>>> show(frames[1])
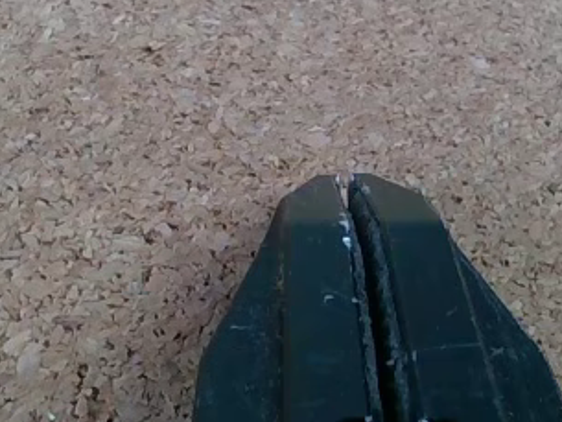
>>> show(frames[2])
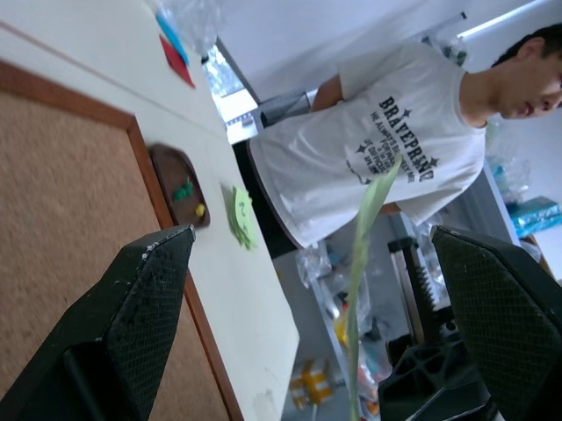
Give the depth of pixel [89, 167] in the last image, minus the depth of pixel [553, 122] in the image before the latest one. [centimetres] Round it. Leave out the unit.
8

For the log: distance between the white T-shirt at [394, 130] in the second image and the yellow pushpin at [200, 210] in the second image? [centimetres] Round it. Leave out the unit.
65

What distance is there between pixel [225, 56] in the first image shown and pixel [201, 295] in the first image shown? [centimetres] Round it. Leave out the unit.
5

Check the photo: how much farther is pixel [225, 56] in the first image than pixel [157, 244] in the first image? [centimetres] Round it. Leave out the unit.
2

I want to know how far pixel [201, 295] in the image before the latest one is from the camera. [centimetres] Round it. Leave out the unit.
10

